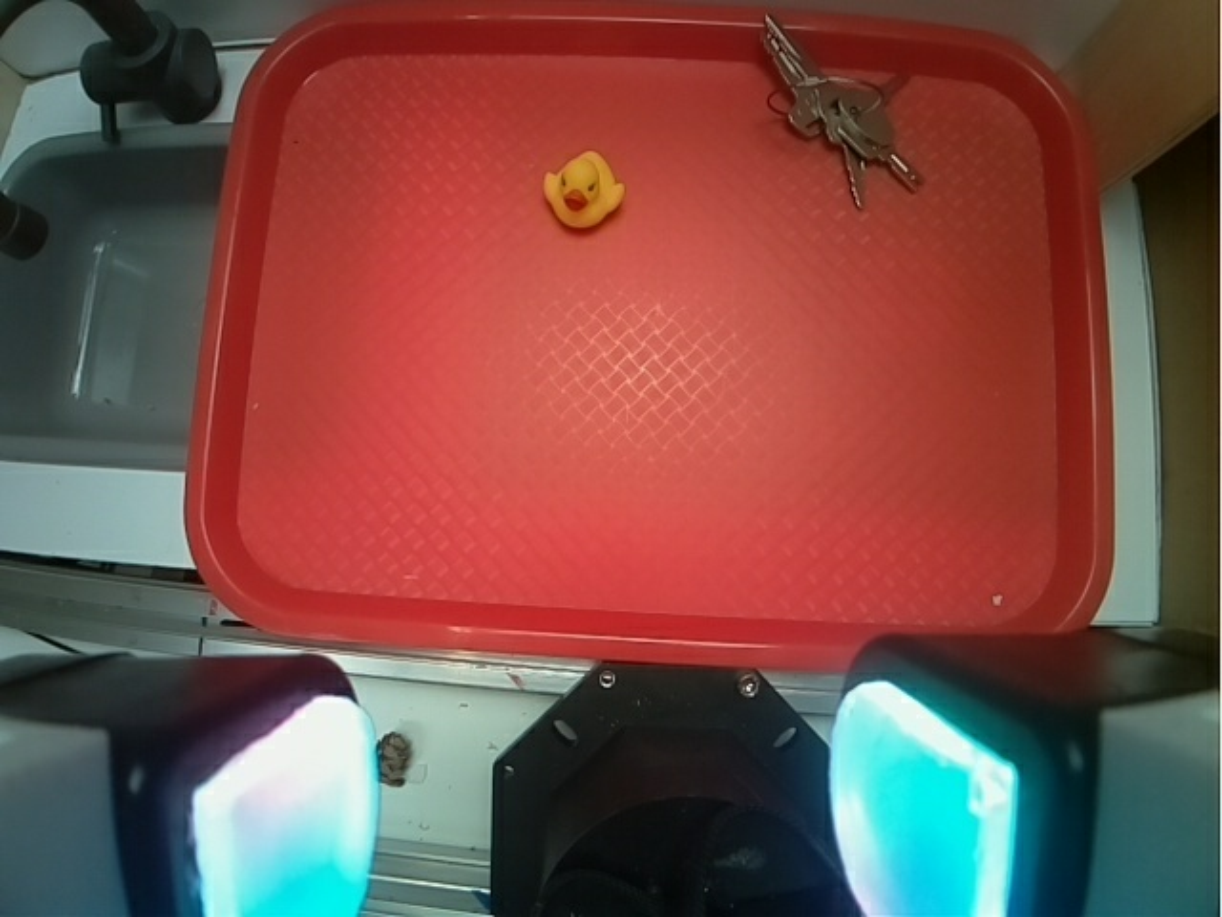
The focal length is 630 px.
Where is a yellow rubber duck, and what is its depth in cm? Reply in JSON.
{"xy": [583, 193], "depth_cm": 27.4}
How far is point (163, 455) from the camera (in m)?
0.294
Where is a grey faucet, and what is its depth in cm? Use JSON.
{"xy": [132, 58], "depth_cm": 27.0}
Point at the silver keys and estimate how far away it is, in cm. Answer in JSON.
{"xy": [837, 113], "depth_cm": 28.4}
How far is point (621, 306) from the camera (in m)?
0.284
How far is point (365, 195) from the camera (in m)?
0.294
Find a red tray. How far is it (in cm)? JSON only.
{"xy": [631, 619], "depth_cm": 26.7}
